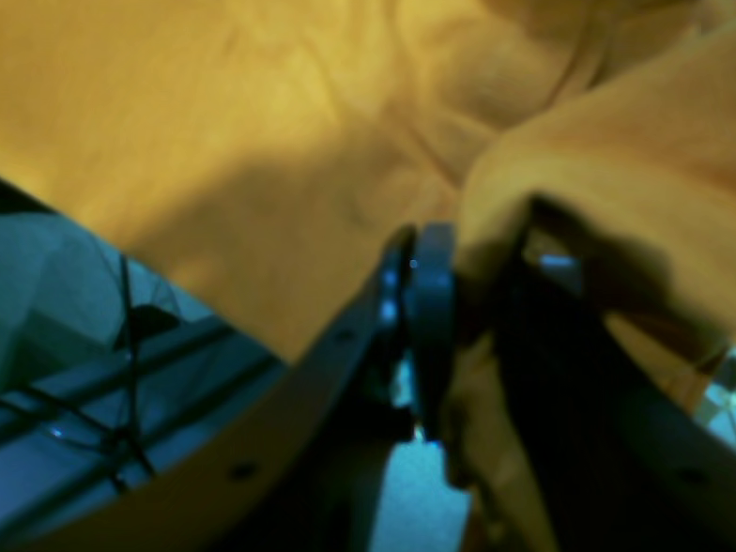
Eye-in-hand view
Question: Need depth of the spot at pixel (109, 46) from the camera. Measure in centimetres.
Answer: 17.6 cm or so.

Question: What's the distance between the spot at pixel (571, 66) and the spot at pixel (98, 11) in centimetres?
Answer: It comes to 14.3 cm.

Question: I'd like the distance from the camera to the spot at pixel (98, 11). Measure in centimetres.
Answer: It's roughly 17.5 cm from the lens.

Question: For this image, determine the depth of the spot at pixel (472, 28). Measure in centimetres.
Answer: The depth is 14.2 cm.

Question: Depth to the spot at pixel (479, 103), please. Measure in centimetres.
Answer: The depth is 14.6 cm.

Question: distance from camera to the spot at pixel (207, 282) in centimetres?
Answer: Roughly 17.7 cm.

Question: Measure the spot at pixel (109, 46) to the spot at pixel (115, 119), straight line. Measure in centimetres.
Answer: 2.2 cm or so.

Question: Relative to the camera, is the spot at pixel (115, 119) farther off than the spot at pixel (571, 66)? Write 1 for yes and 0 for no.
Answer: 1

